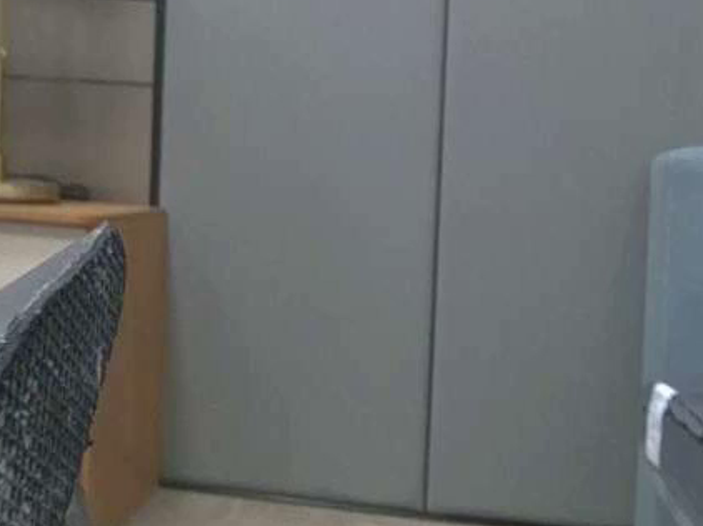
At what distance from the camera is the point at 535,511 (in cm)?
141.7

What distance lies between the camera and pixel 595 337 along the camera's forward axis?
136.7 cm

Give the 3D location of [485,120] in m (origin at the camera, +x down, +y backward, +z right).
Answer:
(-0.183, -1.377, 0.232)

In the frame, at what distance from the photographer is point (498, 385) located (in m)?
1.407

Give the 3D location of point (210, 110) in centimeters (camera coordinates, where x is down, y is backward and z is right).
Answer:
(-20.6, -146.6, -25.0)

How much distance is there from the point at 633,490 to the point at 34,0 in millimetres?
1267

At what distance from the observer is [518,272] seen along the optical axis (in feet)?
4.542

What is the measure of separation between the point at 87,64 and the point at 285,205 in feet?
1.378

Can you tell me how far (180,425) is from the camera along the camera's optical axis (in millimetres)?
1512

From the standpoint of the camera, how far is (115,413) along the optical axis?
1.344 meters

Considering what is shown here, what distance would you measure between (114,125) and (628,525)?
1063mm

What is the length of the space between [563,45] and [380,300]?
455 millimetres

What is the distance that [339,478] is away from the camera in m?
1.473

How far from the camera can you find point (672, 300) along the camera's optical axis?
3.691ft

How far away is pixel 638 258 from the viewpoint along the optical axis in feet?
4.398

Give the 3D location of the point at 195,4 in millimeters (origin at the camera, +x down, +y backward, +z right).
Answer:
(-347, -1453, -276)
